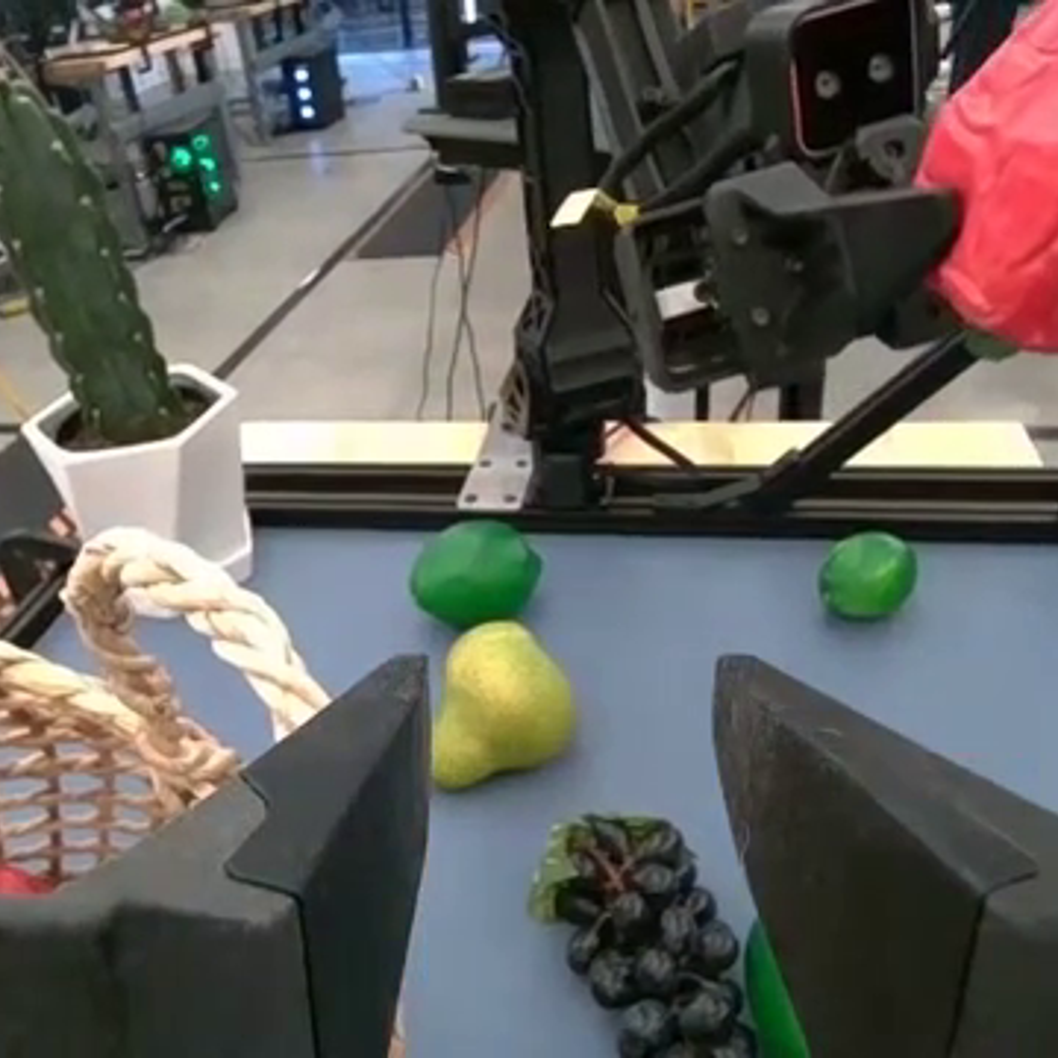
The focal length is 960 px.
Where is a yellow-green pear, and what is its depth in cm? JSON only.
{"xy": [506, 718], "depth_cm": 49.9}
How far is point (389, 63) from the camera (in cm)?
584.8
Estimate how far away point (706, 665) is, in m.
0.588
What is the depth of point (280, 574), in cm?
71.4
